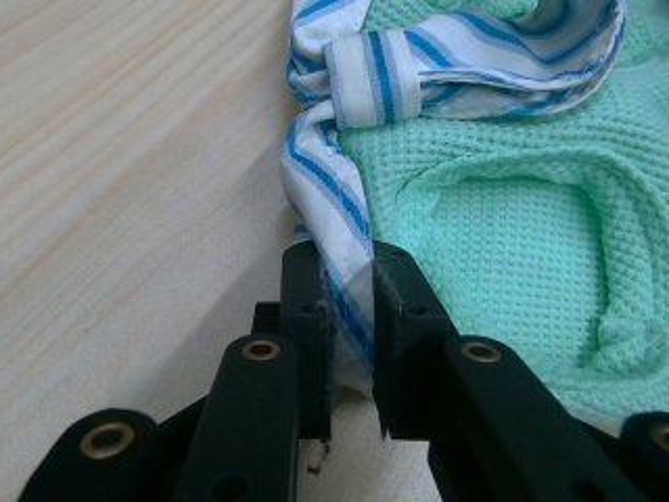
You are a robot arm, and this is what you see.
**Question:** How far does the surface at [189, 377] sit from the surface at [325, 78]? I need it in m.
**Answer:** 0.076 meters

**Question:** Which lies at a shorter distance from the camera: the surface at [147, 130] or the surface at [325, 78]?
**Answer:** the surface at [325, 78]

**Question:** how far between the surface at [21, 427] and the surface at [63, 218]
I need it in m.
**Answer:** 0.051 meters

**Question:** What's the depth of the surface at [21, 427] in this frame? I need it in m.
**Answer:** 0.095 meters

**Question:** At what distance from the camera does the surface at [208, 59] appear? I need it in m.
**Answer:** 0.137 meters

